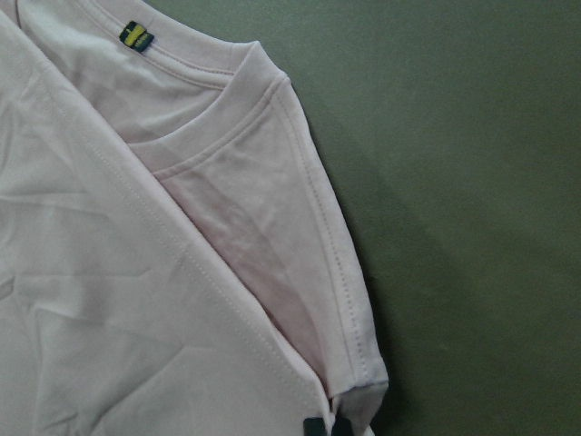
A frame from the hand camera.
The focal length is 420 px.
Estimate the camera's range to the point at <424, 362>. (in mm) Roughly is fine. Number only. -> 175
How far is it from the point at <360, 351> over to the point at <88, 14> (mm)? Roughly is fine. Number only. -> 215
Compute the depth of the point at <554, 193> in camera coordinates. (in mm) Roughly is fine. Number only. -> 166
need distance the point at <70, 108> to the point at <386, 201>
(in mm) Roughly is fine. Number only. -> 167
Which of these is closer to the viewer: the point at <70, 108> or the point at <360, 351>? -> point at <360, 351>
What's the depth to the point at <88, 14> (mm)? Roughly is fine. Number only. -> 220
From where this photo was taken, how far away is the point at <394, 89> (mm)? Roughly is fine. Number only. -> 182
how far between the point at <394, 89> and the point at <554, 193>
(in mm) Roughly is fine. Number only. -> 77
